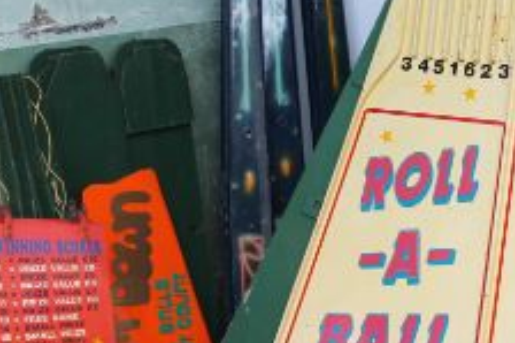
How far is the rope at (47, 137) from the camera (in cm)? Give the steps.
Edge pixels: (28, 74), (63, 218)
True size ~ 36.5 cm
Size in pixels = sqrt((63 - 28)**2 + (218 - 74)**2) = 148 px
Focal length ~ 1540 px
Distance from the camera = focal length * true size / size in pixels = 1540 * 36.5 / 148 = 379.8 cm
